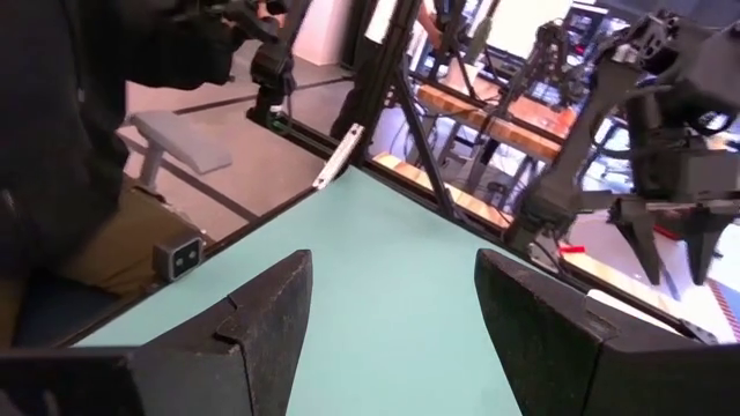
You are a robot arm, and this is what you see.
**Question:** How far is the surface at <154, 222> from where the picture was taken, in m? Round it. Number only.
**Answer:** 0.81

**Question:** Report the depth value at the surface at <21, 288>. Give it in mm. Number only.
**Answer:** 683

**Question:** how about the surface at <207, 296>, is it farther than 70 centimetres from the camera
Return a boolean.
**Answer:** false

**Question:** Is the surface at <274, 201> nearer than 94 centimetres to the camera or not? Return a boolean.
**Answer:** false

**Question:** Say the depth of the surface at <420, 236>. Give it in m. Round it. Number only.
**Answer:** 0.69

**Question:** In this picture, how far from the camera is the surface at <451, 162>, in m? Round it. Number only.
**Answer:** 3.20

